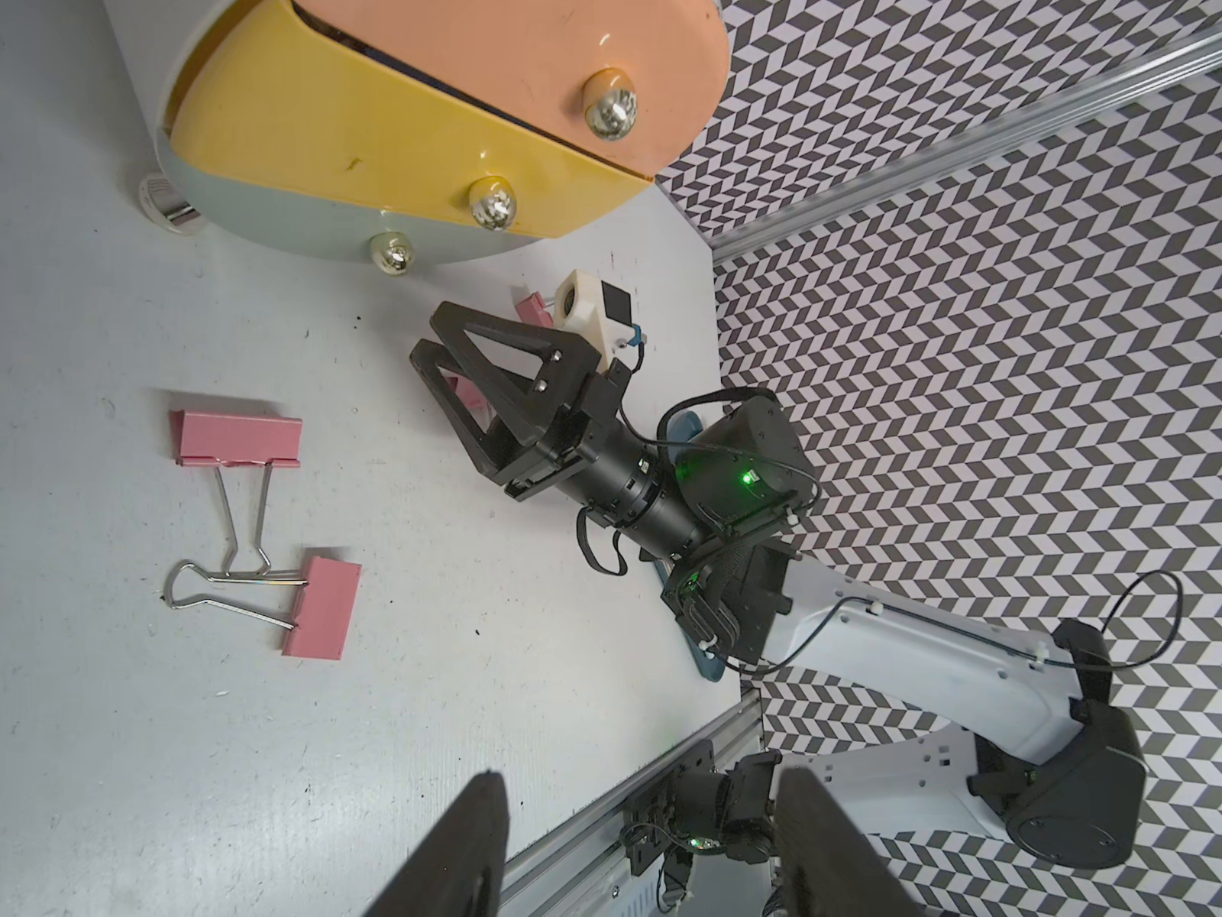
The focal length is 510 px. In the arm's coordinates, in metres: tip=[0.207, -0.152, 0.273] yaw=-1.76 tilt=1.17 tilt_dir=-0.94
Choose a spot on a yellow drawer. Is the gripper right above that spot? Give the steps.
Yellow drawer: at (296, 116)
Going straight down, the gripper lands at: (620, 783)
Error right in the picture ≈ -0.034 m
Error up in the picture ≈ 0.180 m
Picture right, in the arm's axes = (cos(yaw), sin(yaw)) = (cos(-1.76), sin(-1.76)) = (-0.188, -0.982)
Picture up, in the arm's axes = (-sin(yaw), cos(yaw)) = (0.982, -0.188)
Move = error right · picture right + error up · picture up = -0.034 · (-0.188, -0.982) + 0.180 · (0.982, -0.188) = (0.183, 0.000) m
New position = tip + move = (0.207, -0.152) + (0.183, 0.000) = (0.390, -0.152) m
Length of the move = √(0.183² + 0.000²) = 0.183 m
Lined up (within 0.02 m)? 0.183 ≥ 0.02, so no
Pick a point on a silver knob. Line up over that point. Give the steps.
Silver knob: at (490, 192)
Going straight down, the gripper lands at: (620, 783)
Error right in the picture ≈ 0.045 m, after correcting for the viewing angle (in raw pixels, the point is left of the landing spot)
Error up in the picture ≈ 0.214 m
Picture right, in the arm's axes = (cos(yaw), sin(yaw)) = (cos(-1.76), sin(-1.76)) = (-0.188, -0.982)
Picture up, in the arm's axes = (-sin(yaw), cos(yaw)) = (0.982, -0.188)
Move = error right · picture right + error up · picture up = 0.045 · (-0.188, -0.982) + 0.214 · (0.982, -0.188) = (0.202, -0.084) m
New position = tip + move = (0.207, -0.152) + (0.202, -0.084) = (0.409, -0.236) m
Length of the move = √(0.202² + (-0.084)²) = 0.219 m
Already lined up (within 0.02 m)? 0.219 ≥ 0.02, so no
